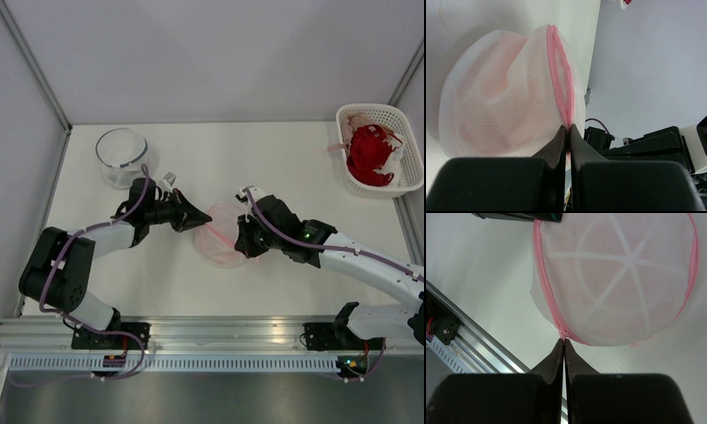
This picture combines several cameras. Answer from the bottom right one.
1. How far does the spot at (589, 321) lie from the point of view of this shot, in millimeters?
It's about 179 mm away.
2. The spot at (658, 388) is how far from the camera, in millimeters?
It's 32 mm away.
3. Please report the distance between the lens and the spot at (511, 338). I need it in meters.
It's about 0.324 m away.
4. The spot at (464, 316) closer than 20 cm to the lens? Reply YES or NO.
NO
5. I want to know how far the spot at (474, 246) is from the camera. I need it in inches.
13.0 in, roughly.
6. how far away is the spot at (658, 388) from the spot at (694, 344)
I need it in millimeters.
Estimated: 243 mm.
